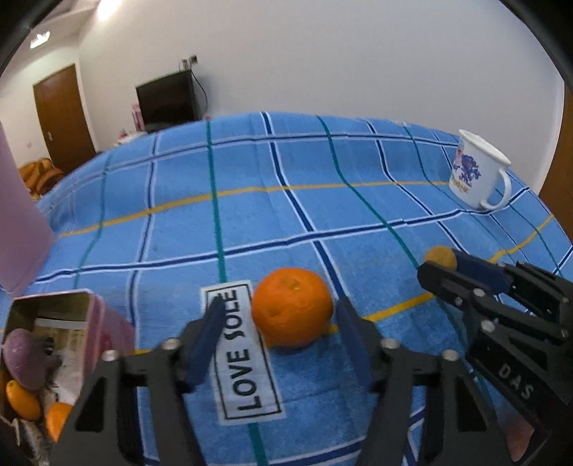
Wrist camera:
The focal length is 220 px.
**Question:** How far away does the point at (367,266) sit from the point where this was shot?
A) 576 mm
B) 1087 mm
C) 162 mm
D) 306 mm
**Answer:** C)

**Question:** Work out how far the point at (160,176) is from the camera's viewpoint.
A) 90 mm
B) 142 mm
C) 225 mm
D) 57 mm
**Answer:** C)

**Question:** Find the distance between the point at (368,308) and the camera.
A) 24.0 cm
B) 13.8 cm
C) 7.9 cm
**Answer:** B)

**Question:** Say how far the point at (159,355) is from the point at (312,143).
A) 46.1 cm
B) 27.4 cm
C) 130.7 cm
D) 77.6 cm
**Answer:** B)

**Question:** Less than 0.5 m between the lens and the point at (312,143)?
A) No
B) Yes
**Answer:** B)

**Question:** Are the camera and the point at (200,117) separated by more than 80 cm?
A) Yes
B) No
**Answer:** A)

